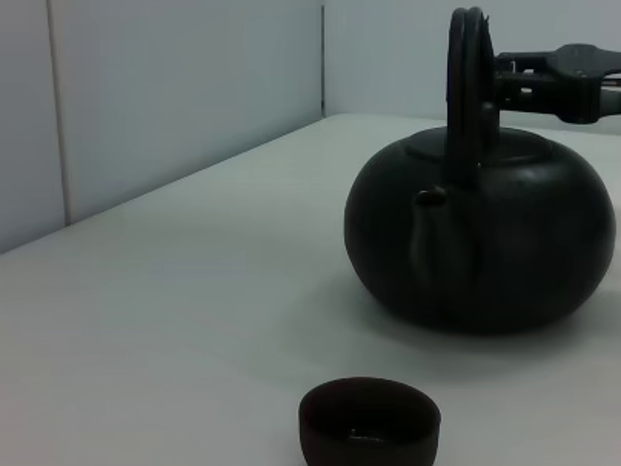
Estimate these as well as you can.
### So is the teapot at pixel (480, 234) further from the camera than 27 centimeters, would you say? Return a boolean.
True

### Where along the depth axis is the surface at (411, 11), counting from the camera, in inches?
Depth: 36.1 inches.

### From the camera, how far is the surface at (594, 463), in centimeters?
37.0 centimeters, roughly.

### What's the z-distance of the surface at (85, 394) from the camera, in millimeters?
Estimated at 421 millimeters.

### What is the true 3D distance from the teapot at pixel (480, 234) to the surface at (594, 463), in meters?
Estimated: 0.111 meters.

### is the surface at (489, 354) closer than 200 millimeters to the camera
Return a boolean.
False

